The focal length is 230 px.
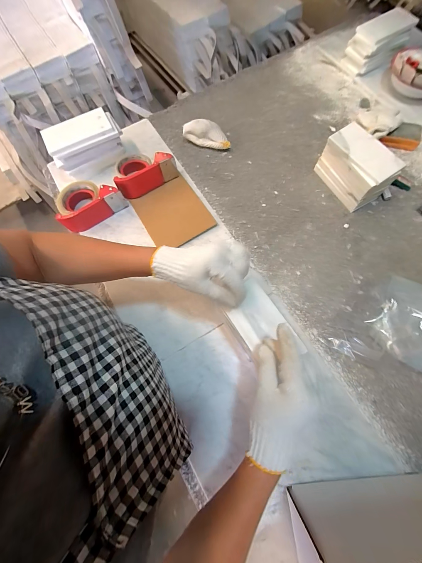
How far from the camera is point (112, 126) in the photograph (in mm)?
535

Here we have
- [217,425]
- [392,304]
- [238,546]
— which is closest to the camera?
[238,546]

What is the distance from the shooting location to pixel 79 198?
22.20 inches

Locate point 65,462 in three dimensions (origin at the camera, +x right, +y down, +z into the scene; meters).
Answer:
(-0.093, 0.116, 0.149)

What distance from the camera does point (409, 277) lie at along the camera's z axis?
1.668ft

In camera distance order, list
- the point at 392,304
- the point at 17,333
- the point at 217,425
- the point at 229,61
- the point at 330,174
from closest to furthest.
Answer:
the point at 17,333
the point at 217,425
the point at 392,304
the point at 330,174
the point at 229,61

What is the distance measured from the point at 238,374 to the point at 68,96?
1.617 meters

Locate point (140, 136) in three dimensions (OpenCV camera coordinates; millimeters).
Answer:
(-199, -409, 654)

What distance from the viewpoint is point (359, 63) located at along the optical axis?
2.220 ft

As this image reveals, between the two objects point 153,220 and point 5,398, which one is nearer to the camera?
point 5,398

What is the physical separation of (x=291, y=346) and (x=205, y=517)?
22.7cm

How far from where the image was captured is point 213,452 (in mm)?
401

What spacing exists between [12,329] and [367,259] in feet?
2.024

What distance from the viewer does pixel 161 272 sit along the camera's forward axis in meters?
0.340

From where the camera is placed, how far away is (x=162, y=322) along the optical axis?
47.9 centimetres

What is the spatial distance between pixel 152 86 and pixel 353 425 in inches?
99.37

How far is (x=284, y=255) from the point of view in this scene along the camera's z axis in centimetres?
53.2

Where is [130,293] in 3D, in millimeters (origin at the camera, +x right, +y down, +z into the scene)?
(-173, 25, 498)

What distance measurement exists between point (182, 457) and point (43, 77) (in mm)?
1687

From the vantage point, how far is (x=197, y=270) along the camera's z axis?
0.323 metres

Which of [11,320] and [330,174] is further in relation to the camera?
[330,174]

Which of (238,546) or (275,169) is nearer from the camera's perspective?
(238,546)

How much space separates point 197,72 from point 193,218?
57.09 inches
